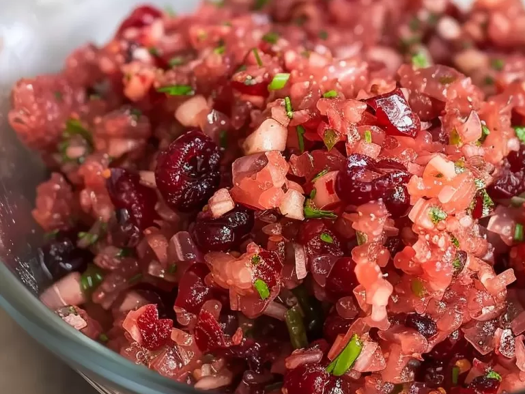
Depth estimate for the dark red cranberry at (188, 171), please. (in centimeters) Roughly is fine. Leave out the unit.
24
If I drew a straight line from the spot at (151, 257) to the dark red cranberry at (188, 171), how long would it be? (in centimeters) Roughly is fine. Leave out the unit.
2
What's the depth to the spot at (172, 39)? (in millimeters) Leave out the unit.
274
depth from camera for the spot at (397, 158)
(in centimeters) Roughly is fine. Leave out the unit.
24
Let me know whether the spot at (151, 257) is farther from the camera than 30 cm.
no
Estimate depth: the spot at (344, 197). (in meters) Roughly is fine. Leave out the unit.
0.23
